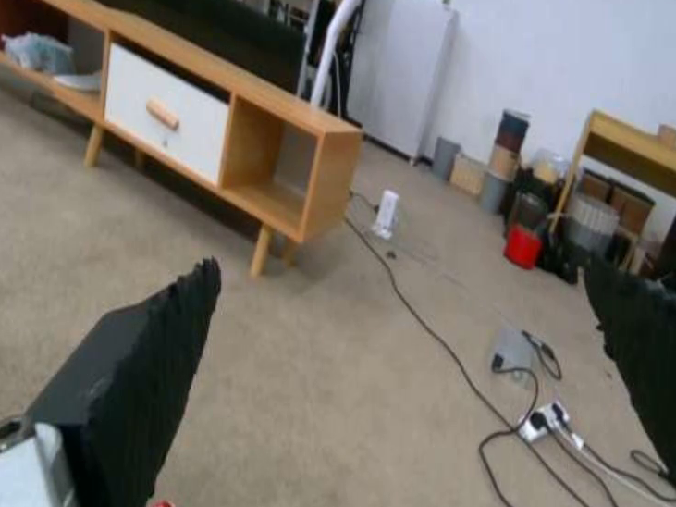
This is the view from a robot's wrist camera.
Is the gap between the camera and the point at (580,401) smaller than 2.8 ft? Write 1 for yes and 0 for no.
0
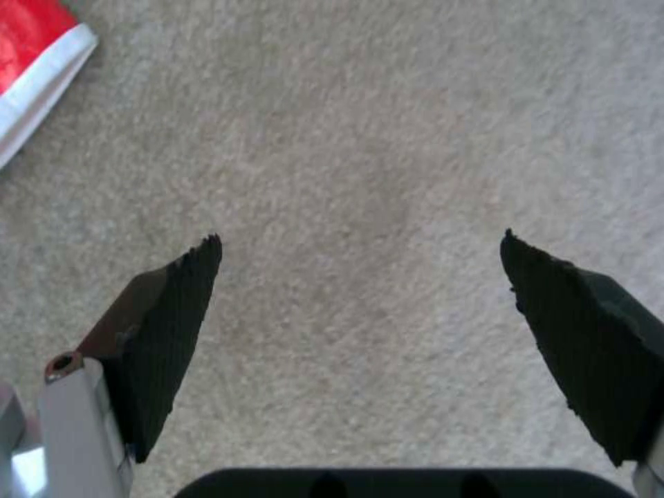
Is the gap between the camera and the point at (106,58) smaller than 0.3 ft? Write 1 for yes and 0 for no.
0
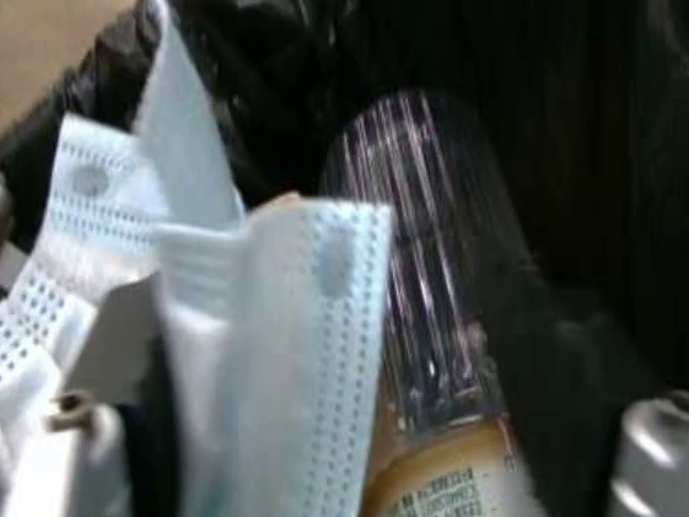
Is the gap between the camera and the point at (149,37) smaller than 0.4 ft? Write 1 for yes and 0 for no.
0
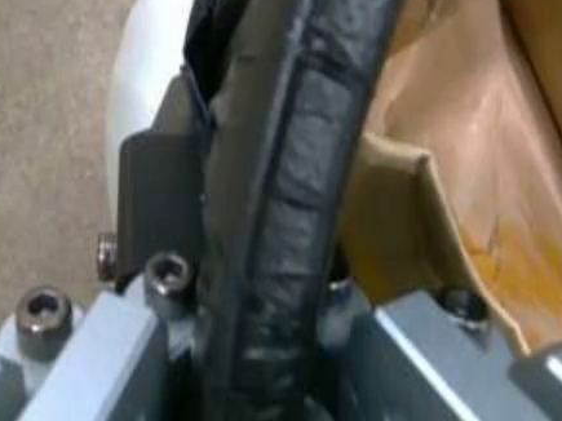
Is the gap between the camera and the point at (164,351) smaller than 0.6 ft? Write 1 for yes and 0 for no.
1
